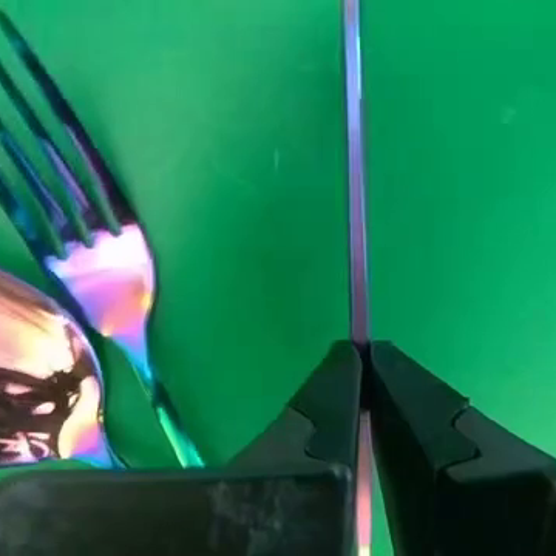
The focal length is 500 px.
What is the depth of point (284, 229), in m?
0.125
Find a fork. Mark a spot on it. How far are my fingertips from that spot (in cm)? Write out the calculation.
Where the fingertips would meet: pixel (361, 371), depth ≈ 11.0 cm
Fork: pixel (74, 221), depth ≈ 11.3 cm
Ahead = object depth - fingertip depth = 11.3 - 11.0 = 0.3 cm
Right of the fingertips ≈ -6.4 cm
Down from the fingertips ≈ -3.3 cm
Straight-line distance = sqrt(ahead^2 + right^2 + down^2) = sqrt(0.3^2 + (-6.4)^2 + (-3.3)^2) = 7.2 cm
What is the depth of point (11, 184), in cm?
11.0
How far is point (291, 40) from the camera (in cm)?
12.0
